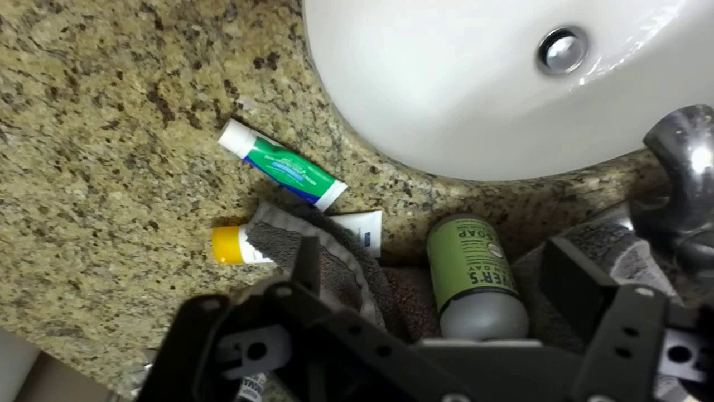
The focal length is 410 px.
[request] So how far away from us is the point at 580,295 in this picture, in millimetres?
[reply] about 134 millimetres
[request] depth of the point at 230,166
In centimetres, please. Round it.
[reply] about 37 centimetres
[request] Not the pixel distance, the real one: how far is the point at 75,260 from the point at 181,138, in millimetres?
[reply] about 215 millimetres
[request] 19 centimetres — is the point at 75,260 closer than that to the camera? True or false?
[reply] false
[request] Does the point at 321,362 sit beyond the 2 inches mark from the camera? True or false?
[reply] true
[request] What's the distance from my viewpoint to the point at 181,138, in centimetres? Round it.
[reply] about 35 centimetres
